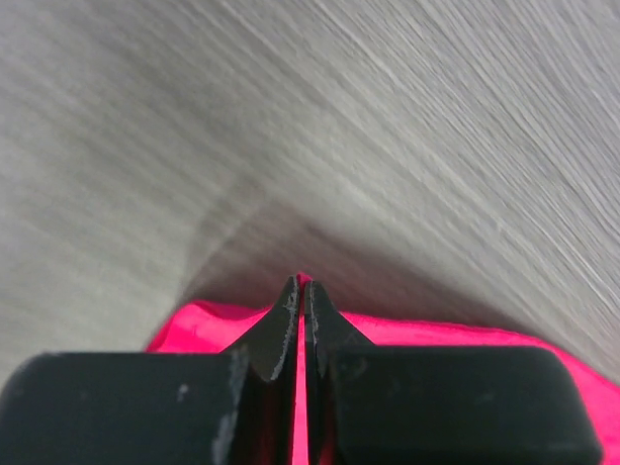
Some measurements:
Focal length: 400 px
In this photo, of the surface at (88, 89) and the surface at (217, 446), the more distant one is the surface at (88, 89).
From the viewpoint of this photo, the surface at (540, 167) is 20.8 centimeters away.
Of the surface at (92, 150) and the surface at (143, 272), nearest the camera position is the surface at (92, 150).
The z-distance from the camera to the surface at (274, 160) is 17.7 centimeters.
